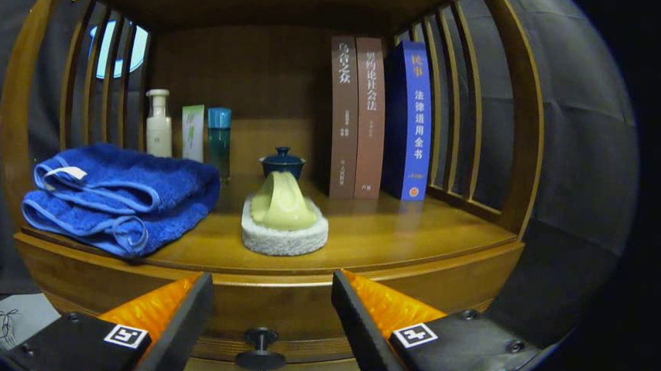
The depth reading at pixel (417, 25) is 38 centimetres.
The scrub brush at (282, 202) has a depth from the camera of 20 centimetres.
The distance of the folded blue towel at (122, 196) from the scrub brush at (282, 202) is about 13 centimetres.
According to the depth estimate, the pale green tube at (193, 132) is 35 centimetres from the camera.
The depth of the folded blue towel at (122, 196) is 15 centimetres.
